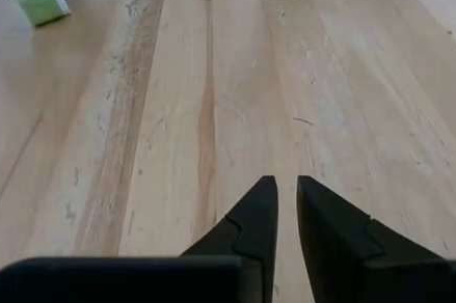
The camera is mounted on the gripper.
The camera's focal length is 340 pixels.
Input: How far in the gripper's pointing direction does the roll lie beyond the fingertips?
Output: roughly 225mm
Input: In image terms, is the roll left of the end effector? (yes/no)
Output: yes
